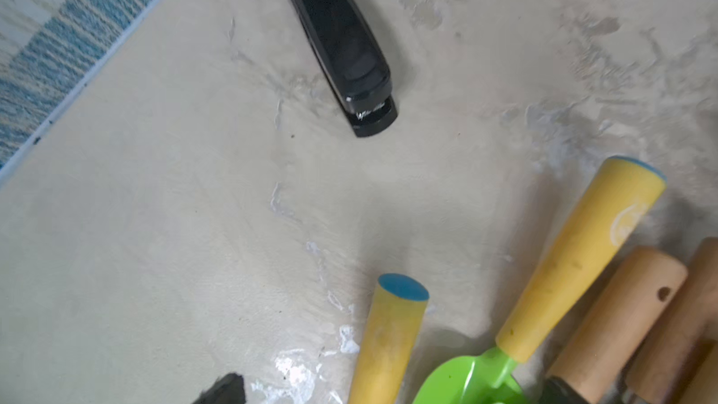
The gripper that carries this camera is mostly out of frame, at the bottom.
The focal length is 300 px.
Please estimate how far the yellow handle seen at (626,187) lies ahead of the gripper tips along its pointing axis. Measure in mm. Digits only.
59
Q: lateral offset of the yellow handle seen at (626,187) from the end effector's fingertips. Measure in mm. Digits only. Positive means right.
98
